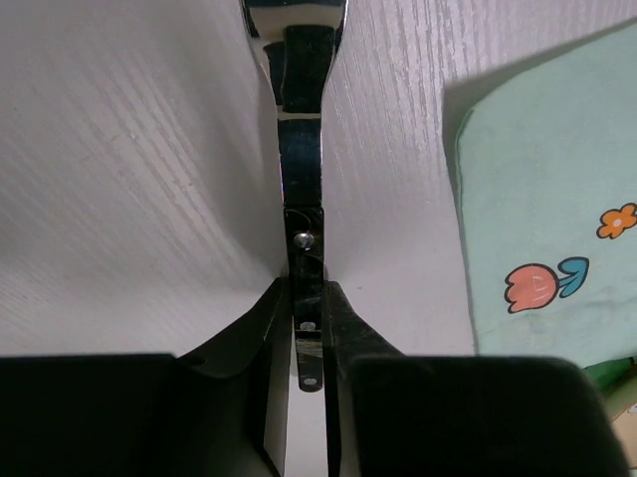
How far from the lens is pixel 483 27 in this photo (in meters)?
0.099

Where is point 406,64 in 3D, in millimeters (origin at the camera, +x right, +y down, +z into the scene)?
(23, -48, 102)

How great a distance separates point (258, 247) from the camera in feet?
0.445

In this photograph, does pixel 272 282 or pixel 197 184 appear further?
pixel 272 282

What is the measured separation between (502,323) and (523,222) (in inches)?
2.55

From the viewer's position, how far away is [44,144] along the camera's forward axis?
102mm

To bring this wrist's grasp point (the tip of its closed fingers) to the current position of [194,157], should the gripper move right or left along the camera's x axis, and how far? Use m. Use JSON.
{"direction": "left", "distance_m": 0.030}

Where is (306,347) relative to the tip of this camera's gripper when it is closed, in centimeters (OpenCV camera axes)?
(0.0, 2.5, 0.5)

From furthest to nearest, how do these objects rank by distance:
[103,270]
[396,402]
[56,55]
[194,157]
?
1. [103,270]
2. [194,157]
3. [56,55]
4. [396,402]

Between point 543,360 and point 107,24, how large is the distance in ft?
0.342

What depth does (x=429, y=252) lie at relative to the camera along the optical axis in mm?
150

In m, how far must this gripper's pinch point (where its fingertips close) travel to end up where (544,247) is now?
0.099

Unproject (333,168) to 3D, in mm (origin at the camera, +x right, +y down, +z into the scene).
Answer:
(4, -23, 119)

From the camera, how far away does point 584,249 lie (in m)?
0.162

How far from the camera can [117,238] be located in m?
0.125

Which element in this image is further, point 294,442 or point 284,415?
point 294,442

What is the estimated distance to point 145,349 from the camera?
163 millimetres

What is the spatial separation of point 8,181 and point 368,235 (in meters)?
0.110

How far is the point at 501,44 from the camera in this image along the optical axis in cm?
10.2

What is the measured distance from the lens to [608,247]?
0.164 metres

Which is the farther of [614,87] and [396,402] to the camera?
[614,87]

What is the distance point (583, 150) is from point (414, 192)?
0.192 feet

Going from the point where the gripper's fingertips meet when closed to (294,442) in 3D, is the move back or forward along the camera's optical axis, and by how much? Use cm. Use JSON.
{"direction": "forward", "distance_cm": 9.6}

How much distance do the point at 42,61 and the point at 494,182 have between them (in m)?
0.132

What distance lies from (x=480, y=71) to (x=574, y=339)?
0.172 metres

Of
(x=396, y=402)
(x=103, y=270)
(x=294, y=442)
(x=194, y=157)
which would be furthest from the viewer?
(x=294, y=442)

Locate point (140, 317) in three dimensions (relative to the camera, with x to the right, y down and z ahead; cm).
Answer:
(-7.0, 2.8, 15.0)
